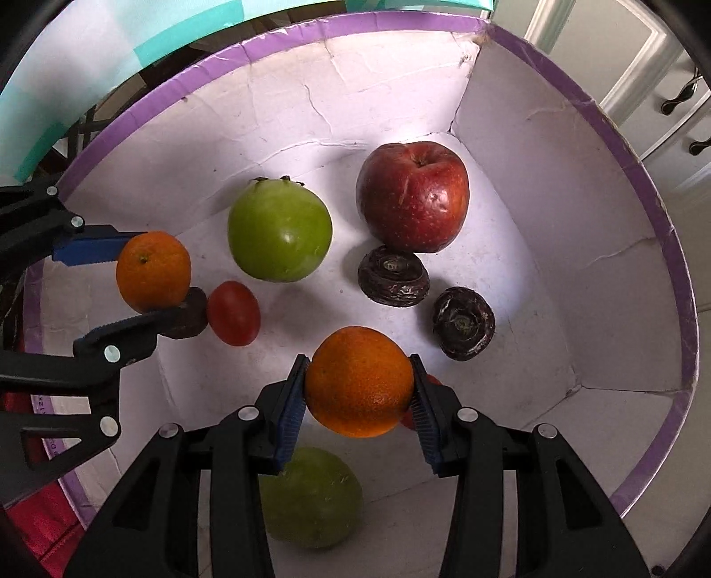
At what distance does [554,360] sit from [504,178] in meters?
0.140

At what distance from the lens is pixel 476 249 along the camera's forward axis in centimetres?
17.7

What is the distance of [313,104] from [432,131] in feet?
0.346

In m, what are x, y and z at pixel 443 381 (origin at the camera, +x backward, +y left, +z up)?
(-0.162, -0.055, -0.055)

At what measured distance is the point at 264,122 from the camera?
135mm

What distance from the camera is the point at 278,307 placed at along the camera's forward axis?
17.3cm

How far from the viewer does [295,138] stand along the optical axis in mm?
159

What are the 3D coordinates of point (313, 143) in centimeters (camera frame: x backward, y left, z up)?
(-16.9, 3.0, 10.6)

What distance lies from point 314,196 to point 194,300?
0.339ft

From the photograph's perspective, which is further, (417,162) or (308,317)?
(308,317)

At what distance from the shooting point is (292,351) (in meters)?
0.168

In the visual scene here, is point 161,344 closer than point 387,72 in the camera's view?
No

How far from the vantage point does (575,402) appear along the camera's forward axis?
142 mm

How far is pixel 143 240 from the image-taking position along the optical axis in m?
0.097

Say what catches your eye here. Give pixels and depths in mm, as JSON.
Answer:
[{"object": "white box", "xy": [556, 187], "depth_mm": 128}, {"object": "red apple", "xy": [413, 196], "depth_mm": 124}]

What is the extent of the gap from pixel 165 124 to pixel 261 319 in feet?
0.445

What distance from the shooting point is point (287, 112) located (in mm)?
135

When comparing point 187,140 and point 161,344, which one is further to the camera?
point 161,344
